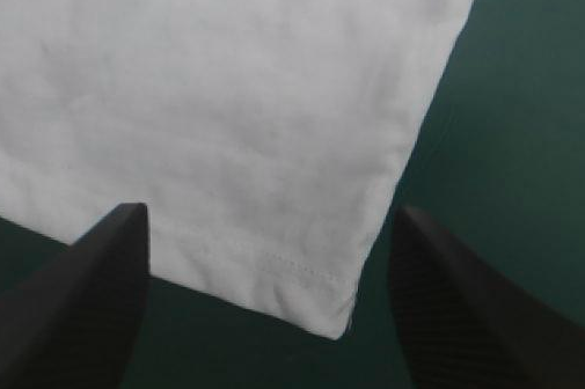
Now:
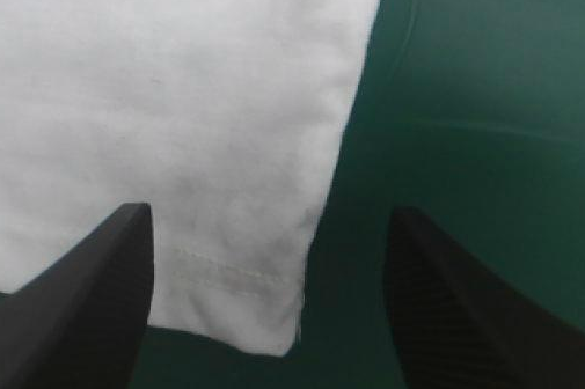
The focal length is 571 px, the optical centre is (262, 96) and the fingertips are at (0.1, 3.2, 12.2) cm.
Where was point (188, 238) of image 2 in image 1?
[277, 245]
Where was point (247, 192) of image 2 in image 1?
[324, 216]
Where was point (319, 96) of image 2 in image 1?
[384, 156]
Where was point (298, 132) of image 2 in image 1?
[366, 179]
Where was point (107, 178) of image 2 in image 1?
[226, 196]
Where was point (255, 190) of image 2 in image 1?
[330, 215]
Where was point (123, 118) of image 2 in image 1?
[245, 156]
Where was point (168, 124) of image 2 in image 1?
[276, 164]
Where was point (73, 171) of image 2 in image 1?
[203, 188]
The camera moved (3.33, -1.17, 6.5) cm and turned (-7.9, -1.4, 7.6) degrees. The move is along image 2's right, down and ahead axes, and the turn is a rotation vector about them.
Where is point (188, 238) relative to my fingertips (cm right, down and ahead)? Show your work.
Same point in image 1: (277, 245)
Lens distortion: small
Without the rotation = (277, 245) rotated by (7.9, 1.4, -7.6) degrees = (304, 160)
Parallax in x = 304 - 188 = 116 px
Pixels from centre = 304 - 262 = 42 px
Depth = (focal length * move right - pixels from centre * move ahead) / parallax = (571 * 3.33 - 42 * 6.5) / 116 = (1901.43 - 273) / 116 = 1628.43 / 116 = 14.0 cm
Right of the camera = (x - centre x) * depth / focal length = (188 - 262) * 14.0 / 571 = -1.8 cm
Down from the camera = (y - centre y) * depth / focal length = (238 - 96) * 14.0 / 571 = 3.5 cm
Offset = (right, down, depth) - fingertips = (-1.8, 3.5, 14.0) - (0.1, 3.2, 12.2) = (-1.9, 0.3, 1.8) cm
Between the fingers? no
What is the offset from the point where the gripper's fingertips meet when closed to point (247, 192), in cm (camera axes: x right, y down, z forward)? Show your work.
Same point in image 1: (324, 216)
Lens distortion: small
Without the rotation = (324, 216) rotated by (7.9, 1.4, -7.6) degrees = (347, 126)
Parallax in x = 347 - 247 = 100 px
Pixels from centre = 347 - 262 = 85 px
Depth = (focal length * move right - pixels from centre * move ahead) / parallax = (571 * 3.33 - 85 * 6.5) / 100 = (1901.43 - 552.5) / 100 = 1348.93 / 100 = 13.5 cm
Right of the camera = (x - centre x) * depth / focal length = (247 - 262) * 13.5 / 571 = -0.4 cm
Down from the camera = (y - centre y) * depth / focal length = (192 - 96) * 13.5 / 571 = 2.3 cm
Offset = (right, down, depth) - fingertips = (-0.4, 2.3, 13.5) - (0.1, 3.2, 12.2) = (-0.5, -0.9, 1.3) cm
Between the fingers? no
